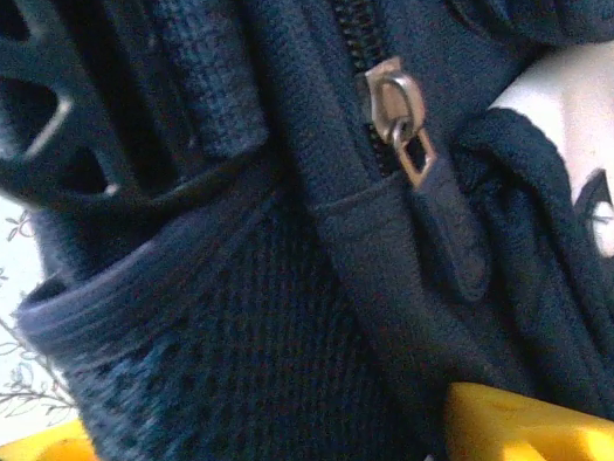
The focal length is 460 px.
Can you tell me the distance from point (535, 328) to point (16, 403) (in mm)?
144

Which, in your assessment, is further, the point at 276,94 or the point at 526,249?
the point at 526,249

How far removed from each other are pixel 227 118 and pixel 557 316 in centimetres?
8.2

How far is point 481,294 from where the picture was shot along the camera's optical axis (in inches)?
3.58

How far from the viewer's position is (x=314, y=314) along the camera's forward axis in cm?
7.4

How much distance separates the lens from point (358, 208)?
0.227ft

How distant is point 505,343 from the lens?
0.327ft

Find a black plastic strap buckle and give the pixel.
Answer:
(25, 128)

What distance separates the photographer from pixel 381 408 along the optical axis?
84 mm

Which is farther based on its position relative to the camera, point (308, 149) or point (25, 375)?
point (25, 375)

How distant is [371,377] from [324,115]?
0.153ft

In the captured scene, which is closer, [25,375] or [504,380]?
[504,380]

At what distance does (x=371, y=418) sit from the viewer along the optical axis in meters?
0.082

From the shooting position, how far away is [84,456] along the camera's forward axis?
0.073 m

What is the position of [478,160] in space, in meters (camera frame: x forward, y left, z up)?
(0.095, -0.036, 0.015)

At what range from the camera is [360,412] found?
80 millimetres

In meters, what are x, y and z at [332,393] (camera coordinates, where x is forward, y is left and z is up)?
(0.076, -0.004, -0.027)

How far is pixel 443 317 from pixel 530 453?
0.028 meters
